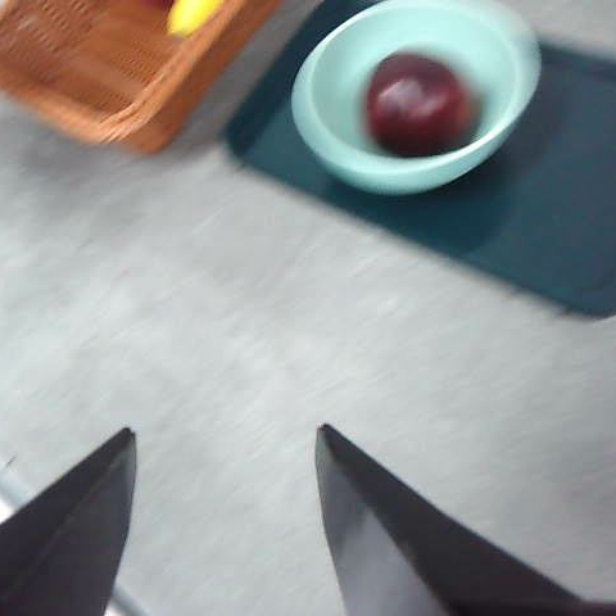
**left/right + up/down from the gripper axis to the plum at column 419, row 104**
In the gripper's frame, pointing the fingers straight at the plum at column 419, row 104 calls for a shift of 10.5 cm to the right and 6.0 cm up.

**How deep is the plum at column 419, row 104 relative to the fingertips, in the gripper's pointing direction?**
Along where the gripper points, the separation between its tips and the plum at column 419, row 104 is 22.7 cm.

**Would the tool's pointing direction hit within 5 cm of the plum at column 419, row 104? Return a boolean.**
false

